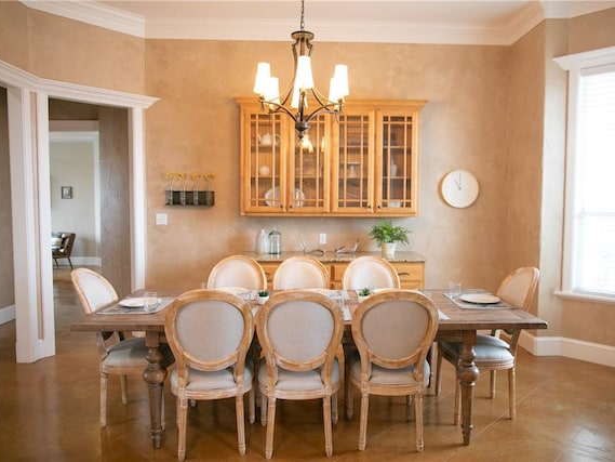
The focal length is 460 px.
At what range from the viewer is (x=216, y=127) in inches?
185

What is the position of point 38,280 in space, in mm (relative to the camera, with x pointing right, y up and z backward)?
(-2373, -439, -4104)

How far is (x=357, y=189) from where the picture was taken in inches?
177

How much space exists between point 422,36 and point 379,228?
202 cm

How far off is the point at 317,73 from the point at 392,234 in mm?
1809

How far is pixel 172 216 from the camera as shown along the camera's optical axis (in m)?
4.79

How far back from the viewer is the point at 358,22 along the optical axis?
452cm

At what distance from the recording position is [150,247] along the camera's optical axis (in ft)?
15.7

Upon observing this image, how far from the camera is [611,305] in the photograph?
3823 millimetres

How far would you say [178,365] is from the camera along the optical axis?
2455 millimetres

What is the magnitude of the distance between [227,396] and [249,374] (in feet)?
0.61

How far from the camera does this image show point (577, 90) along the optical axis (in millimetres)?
3970

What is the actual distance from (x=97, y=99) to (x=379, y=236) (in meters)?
3.00

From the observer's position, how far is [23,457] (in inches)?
100.0

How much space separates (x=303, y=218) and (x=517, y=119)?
7.78ft

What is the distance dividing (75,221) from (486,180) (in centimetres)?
873

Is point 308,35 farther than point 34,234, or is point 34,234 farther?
point 34,234

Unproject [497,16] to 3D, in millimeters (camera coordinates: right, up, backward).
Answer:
(1830, 2058, -4342)

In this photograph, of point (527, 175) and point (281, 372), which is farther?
point (527, 175)

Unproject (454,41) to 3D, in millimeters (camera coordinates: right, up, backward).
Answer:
(1508, 1939, -4641)
